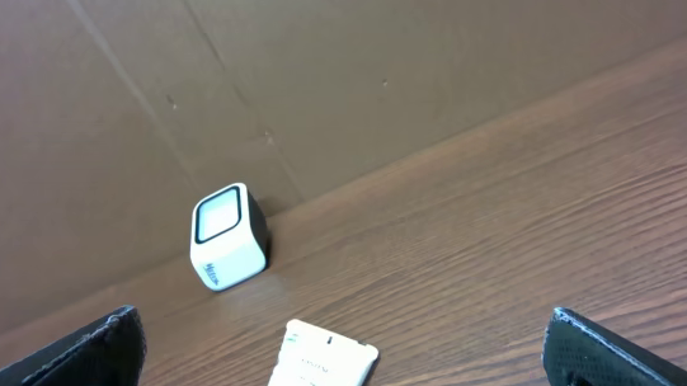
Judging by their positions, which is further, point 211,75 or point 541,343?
point 211,75

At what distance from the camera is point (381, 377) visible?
322 millimetres

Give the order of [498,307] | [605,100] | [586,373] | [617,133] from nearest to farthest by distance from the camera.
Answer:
[586,373]
[498,307]
[617,133]
[605,100]

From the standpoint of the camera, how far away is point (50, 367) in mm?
67

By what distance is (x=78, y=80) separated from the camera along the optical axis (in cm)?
60.7

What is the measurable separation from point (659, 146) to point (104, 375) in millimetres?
478

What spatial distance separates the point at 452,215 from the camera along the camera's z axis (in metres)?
0.459

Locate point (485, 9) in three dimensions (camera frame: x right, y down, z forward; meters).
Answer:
(0.192, -0.248, 0.545)

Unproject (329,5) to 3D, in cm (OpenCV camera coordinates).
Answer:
(-1.9, -25.4, 54.9)

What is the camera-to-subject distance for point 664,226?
317mm

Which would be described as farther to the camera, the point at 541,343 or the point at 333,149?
the point at 333,149

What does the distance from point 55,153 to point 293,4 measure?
0.460 meters

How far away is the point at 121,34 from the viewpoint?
575 millimetres

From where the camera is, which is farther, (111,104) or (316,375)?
(111,104)

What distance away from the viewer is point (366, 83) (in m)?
0.596

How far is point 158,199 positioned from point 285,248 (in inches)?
10.68

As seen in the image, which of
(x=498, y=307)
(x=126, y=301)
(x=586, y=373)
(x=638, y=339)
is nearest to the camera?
(x=586, y=373)

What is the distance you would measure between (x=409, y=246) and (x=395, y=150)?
23.3 centimetres

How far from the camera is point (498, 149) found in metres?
0.534

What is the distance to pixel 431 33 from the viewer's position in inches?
22.12

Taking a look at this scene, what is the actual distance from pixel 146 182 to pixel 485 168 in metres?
0.532

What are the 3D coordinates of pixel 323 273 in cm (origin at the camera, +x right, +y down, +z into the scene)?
(-2.3, 9.3, 47.9)

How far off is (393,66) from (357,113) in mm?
86
